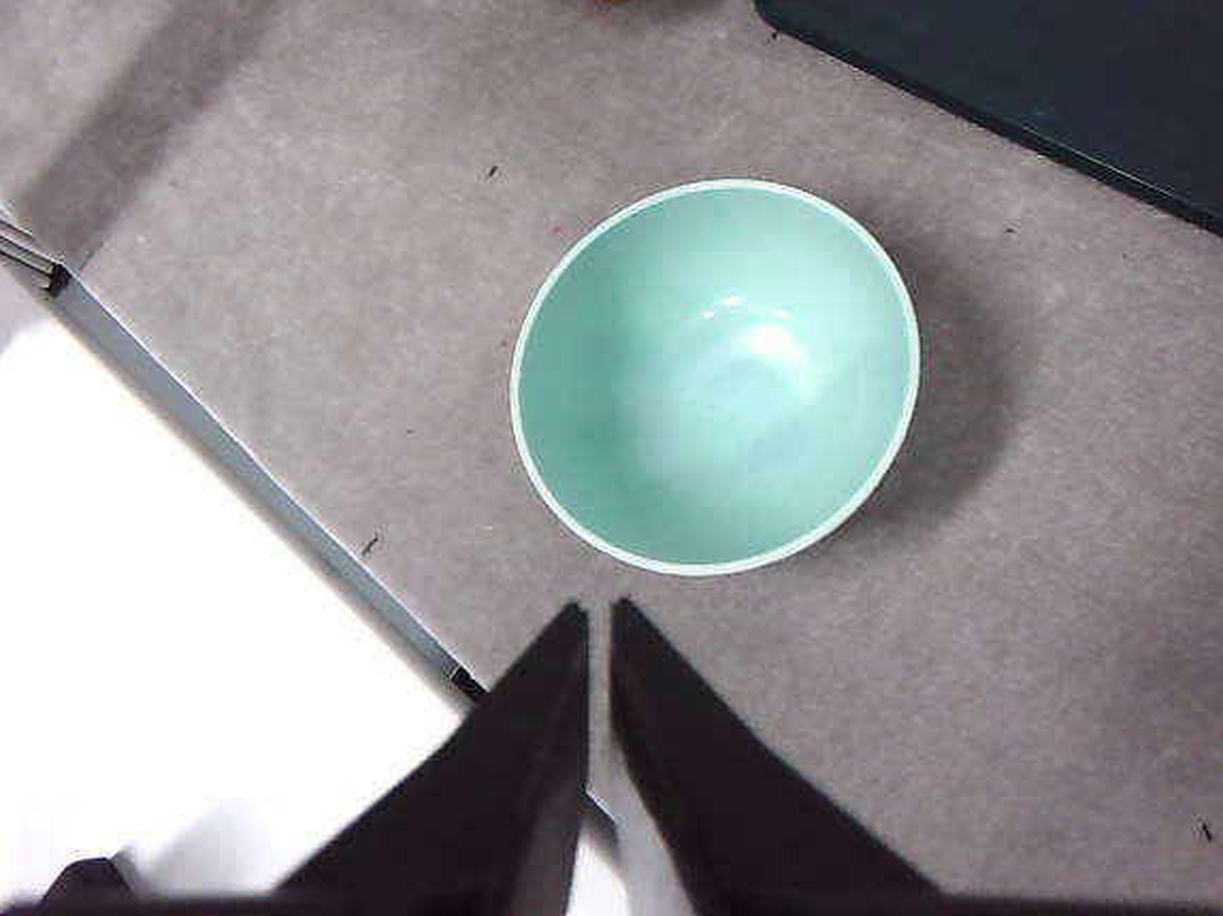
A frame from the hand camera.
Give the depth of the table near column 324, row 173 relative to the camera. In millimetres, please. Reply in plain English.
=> In camera coordinates, the table near column 324, row 173 has a depth of 426 millimetres.
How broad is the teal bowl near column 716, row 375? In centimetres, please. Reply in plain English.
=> For the teal bowl near column 716, row 375, the width is 11.9 centimetres.
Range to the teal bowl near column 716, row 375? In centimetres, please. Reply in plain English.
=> The teal bowl near column 716, row 375 is at a depth of 32.9 centimetres.
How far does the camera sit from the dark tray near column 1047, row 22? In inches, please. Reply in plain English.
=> The dark tray near column 1047, row 22 has a depth from the camera of 12.8 inches.
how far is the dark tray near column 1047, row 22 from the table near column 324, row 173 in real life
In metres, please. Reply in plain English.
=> In the real scene, the table near column 324, row 173 and the dark tray near column 1047, row 22 are separated by 0.291 metres, point to point.
